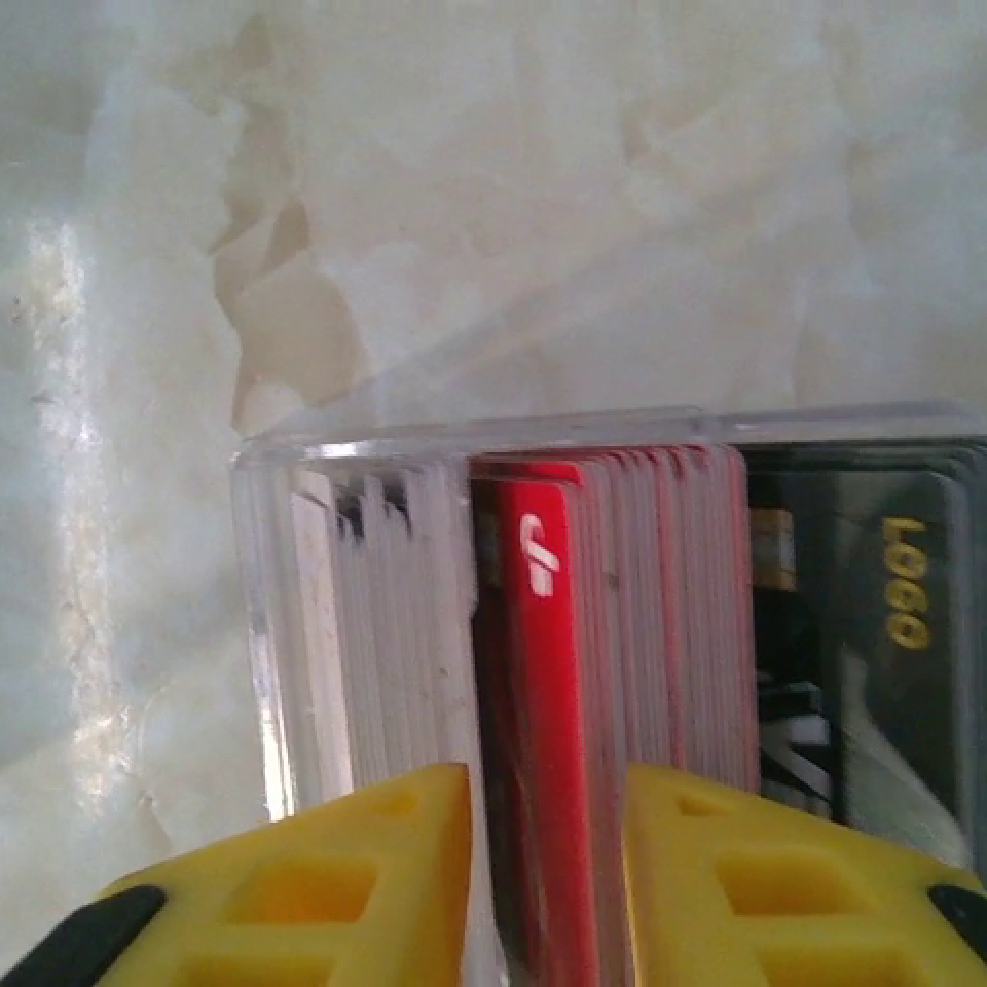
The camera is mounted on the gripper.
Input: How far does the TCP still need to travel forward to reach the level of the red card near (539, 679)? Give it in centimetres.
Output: 1.4
